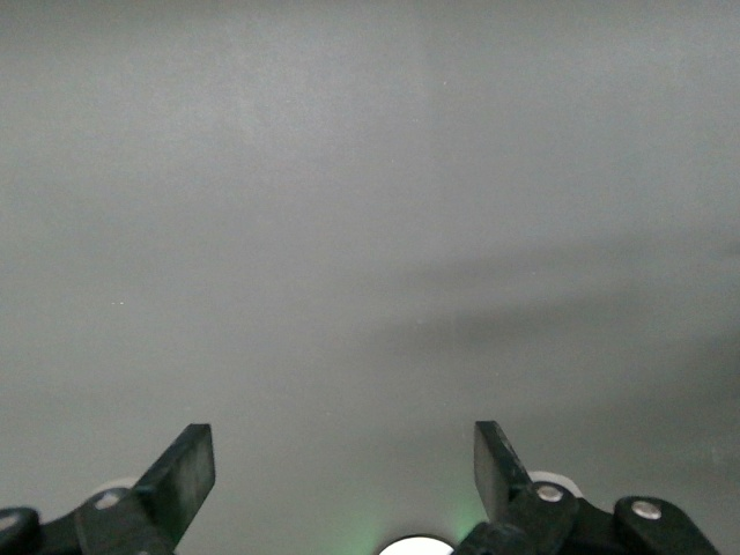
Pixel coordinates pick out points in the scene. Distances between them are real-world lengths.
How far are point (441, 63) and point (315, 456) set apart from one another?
1.774 ft

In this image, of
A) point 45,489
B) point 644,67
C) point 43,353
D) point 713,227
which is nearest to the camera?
point 644,67

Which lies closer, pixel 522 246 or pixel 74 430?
pixel 522 246

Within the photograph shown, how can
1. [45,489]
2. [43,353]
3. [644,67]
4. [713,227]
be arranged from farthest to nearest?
[45,489]
[43,353]
[713,227]
[644,67]

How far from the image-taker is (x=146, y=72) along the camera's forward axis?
512 mm

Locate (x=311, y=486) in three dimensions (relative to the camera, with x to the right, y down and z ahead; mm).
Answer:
(-91, 298, 652)

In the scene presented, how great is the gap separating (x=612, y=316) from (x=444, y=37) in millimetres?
407

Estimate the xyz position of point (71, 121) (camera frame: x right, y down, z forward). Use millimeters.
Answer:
(-358, -190, 525)

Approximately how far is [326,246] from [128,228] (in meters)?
0.25

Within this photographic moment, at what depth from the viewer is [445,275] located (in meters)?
0.57

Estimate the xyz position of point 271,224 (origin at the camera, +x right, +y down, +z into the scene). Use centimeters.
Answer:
(-12.7, -7.2, 55.7)

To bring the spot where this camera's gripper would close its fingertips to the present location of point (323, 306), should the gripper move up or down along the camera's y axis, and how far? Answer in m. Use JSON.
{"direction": "up", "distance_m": 0.030}

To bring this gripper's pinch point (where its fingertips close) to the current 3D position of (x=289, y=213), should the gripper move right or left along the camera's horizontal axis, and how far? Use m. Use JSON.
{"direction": "left", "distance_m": 0.093}

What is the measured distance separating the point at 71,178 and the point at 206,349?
0.27 metres

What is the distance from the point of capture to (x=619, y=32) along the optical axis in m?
0.50

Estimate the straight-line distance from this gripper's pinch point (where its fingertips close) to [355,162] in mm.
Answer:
427

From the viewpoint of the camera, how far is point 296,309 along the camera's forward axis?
584 millimetres

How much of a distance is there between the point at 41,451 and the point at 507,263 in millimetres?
701

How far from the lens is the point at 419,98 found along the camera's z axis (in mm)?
520

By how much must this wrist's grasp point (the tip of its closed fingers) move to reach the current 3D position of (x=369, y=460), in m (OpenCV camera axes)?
(0.004, 0.194, 0.477)

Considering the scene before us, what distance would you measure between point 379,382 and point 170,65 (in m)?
0.47

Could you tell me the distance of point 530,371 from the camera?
607 millimetres

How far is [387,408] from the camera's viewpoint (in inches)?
24.42

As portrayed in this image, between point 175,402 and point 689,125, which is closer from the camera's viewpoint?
point 689,125

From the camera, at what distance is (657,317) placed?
0.59 meters

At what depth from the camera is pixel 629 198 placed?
1.804 ft

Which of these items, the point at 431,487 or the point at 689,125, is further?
the point at 431,487
